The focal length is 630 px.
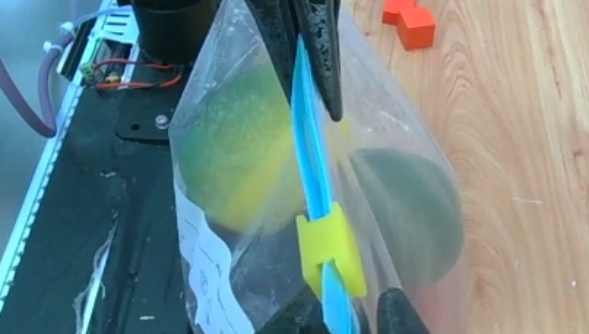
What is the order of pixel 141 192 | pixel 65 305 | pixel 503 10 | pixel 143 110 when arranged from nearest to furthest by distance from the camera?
pixel 65 305 → pixel 141 192 → pixel 143 110 → pixel 503 10

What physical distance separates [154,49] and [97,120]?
0.071 metres

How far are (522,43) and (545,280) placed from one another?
0.238 m

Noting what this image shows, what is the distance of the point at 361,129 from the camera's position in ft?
0.633

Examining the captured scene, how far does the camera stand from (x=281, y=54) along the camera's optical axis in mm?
161

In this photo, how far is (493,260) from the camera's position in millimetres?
413

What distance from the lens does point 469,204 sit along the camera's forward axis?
0.442 m

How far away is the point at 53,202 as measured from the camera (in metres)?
0.456

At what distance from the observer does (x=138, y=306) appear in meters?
0.405

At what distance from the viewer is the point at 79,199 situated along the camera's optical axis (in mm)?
456

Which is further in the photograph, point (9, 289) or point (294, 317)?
point (9, 289)

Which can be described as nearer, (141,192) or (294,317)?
(294,317)

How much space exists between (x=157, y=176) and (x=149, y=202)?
2.3 centimetres

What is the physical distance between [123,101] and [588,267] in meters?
0.366

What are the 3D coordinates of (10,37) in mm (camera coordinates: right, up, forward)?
(-232, 106, 566)

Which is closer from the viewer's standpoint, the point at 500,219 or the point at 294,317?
the point at 294,317

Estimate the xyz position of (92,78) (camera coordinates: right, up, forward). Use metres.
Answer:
(-0.157, 0.069, 0.531)

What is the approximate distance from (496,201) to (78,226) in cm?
29.2

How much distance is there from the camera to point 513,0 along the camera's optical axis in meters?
0.583

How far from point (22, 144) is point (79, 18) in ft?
0.458

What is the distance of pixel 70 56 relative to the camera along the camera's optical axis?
54.8cm

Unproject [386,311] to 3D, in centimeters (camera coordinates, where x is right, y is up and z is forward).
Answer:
(1.8, -2.8, 12.0)

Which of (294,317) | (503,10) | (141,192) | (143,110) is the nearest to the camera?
(294,317)
